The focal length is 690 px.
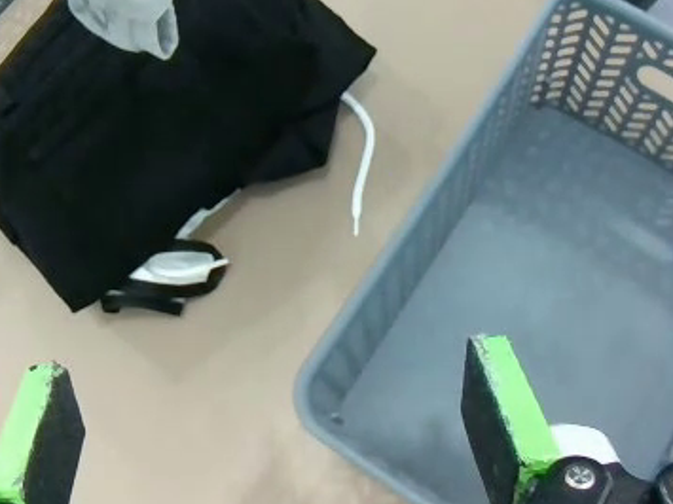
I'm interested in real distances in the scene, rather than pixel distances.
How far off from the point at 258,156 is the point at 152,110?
75mm

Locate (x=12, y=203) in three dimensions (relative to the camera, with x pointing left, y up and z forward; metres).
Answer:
(0.211, 0.029, 0.416)

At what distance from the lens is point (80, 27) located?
0.444m

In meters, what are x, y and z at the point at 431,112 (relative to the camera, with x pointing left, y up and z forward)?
(-0.071, 0.102, 0.500)

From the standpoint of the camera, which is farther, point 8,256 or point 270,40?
point 8,256

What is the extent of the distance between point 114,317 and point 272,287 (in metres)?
0.113

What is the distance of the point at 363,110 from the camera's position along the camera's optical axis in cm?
50.2

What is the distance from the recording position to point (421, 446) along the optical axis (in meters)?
0.421

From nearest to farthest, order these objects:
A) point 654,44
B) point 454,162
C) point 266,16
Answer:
point 454,162 → point 654,44 → point 266,16

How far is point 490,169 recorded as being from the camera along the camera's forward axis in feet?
1.519

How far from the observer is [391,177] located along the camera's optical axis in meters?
0.486

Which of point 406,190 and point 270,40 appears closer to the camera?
point 270,40

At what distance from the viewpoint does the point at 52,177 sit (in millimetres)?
416

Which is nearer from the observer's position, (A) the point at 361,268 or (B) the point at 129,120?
(B) the point at 129,120

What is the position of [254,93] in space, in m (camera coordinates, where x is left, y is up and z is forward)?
(0.051, 0.099, 0.421)

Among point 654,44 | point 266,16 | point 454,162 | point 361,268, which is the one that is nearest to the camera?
point 454,162

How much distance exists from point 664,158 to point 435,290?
0.195m

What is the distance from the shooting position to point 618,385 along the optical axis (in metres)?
0.425

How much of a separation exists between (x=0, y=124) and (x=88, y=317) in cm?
14.9

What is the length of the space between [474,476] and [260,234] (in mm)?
217

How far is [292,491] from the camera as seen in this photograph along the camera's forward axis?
42.1 centimetres

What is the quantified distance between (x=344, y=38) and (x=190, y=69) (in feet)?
0.356

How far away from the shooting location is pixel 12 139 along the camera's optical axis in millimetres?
425
